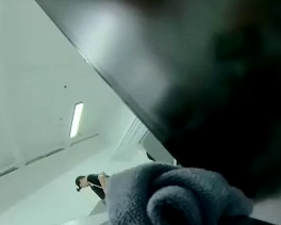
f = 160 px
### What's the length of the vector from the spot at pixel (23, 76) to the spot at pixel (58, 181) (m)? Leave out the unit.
2.87

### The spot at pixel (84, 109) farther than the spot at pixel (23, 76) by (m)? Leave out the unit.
1.94

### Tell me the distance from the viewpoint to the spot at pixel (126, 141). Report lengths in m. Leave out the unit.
4.57

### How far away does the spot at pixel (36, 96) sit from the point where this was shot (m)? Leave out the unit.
3.03

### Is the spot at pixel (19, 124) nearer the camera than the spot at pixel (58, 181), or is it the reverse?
spot at pixel (19, 124)

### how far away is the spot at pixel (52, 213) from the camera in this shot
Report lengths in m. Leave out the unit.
3.33

